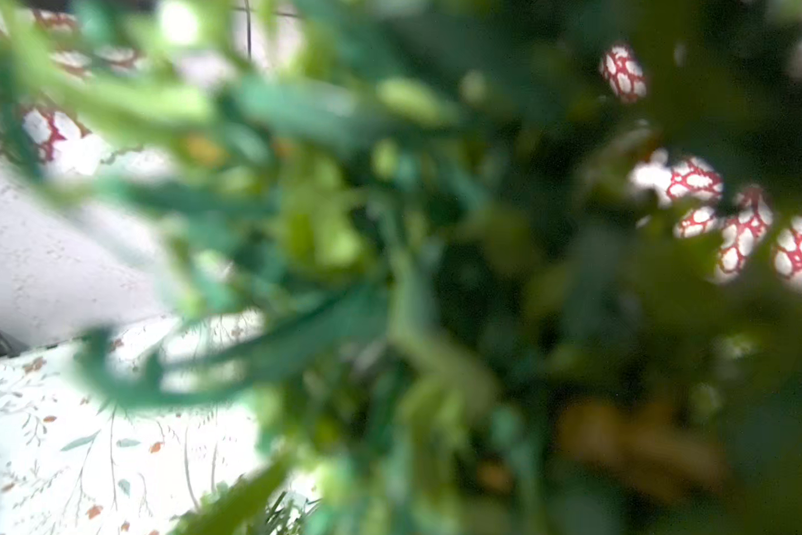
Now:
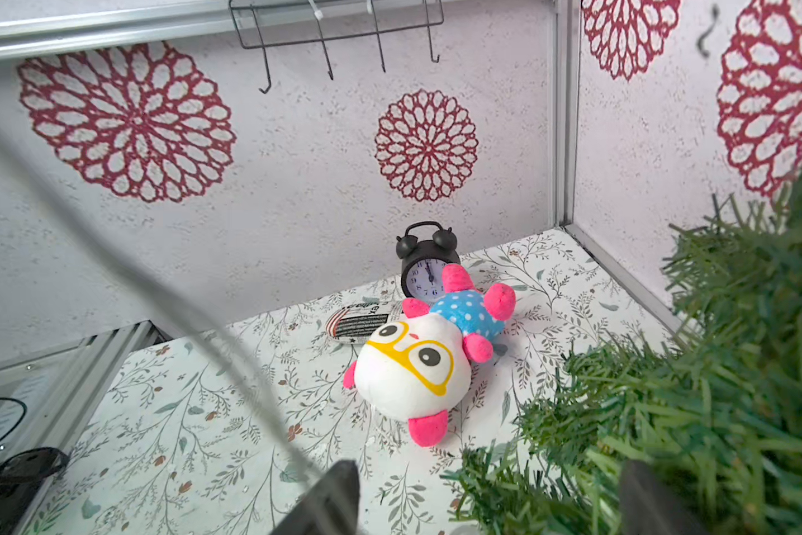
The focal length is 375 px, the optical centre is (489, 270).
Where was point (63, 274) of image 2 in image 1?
out of view
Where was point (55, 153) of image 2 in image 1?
out of view
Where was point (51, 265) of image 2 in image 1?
out of view
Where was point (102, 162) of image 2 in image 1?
out of view
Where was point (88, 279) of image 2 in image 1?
out of view
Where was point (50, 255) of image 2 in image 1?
out of view
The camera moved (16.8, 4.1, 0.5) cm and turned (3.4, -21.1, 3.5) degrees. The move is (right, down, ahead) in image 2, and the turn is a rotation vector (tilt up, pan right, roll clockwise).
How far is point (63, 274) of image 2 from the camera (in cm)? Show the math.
Same point in image 1: out of view, so can't triangulate
Depth by eye ≈ 53.8 cm
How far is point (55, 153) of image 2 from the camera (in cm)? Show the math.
Same point in image 1: out of view, so can't triangulate
Depth by eye ≈ 46.9 cm
